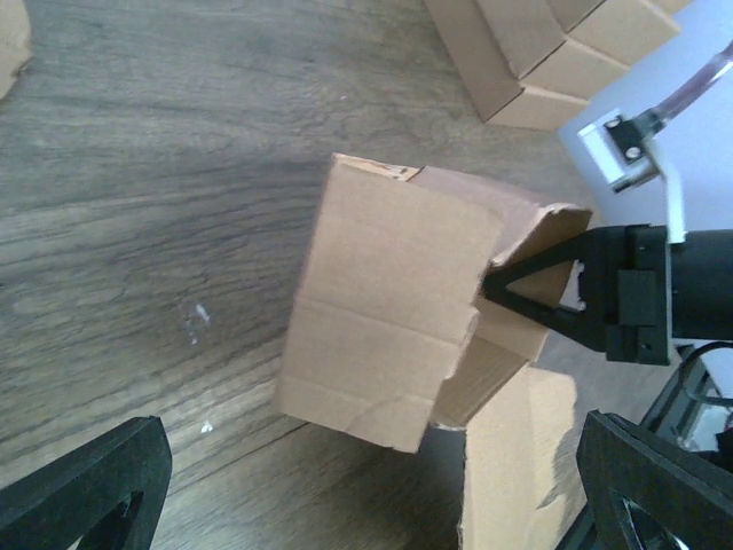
Please report the distance between the lens and the surface at 608,142. Around 23.0 cm.
How far are the surface at 6,127 and the surface at 608,142 from each other? Roughly 31.5 cm in a straight line.
Depth-wise, the surface at 590,407 or the surface at 259,78: which comes first? Closer: the surface at 259,78
Is the gap between the camera and the surface at 491,149 smaller than 80 cm? yes
